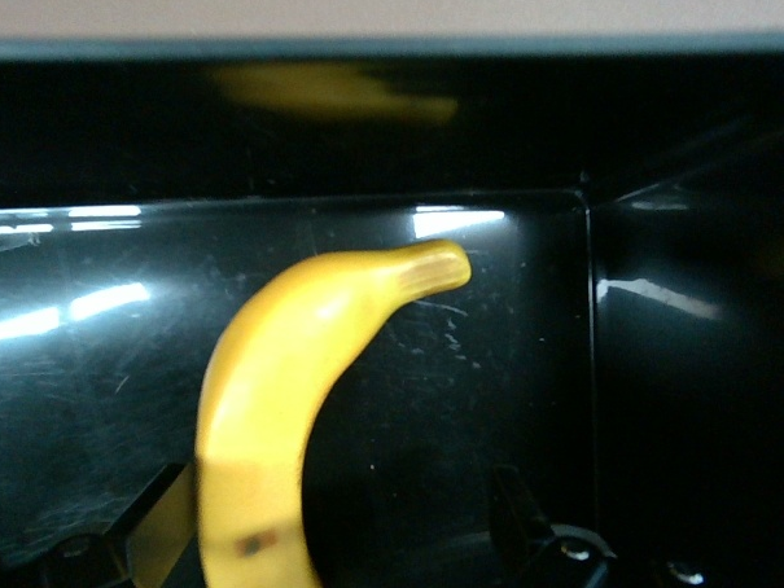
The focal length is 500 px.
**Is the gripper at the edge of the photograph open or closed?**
The gripper is open, with its two fingers spread apart.

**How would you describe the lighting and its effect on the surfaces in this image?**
Overhead lighting produces bright white reflections on the glossy dark surfaces.

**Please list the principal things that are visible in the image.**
A yellow banana, a black bin and gripper fingers

**Does the end effector have to travel left to line up with the banana seen at (x=280, y=377)? (Y/N)**
Y

**The banana seen at (x=280, y=377) — depth? Use a full sentence.**
From the viewpoint of this photo, the banana seen at (x=280, y=377) is 143 mm away.

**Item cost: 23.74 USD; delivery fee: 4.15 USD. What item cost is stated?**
23.74 USD

**What is the up/down distance the TCP must travel in the tool frame to align with the banana seen at (x=280, y=377)? Use a full sentence.**
The up/down offset of the banana seen at (x=280, y=377) from the tool axis, in the gripper's frame, is 43 mm up.

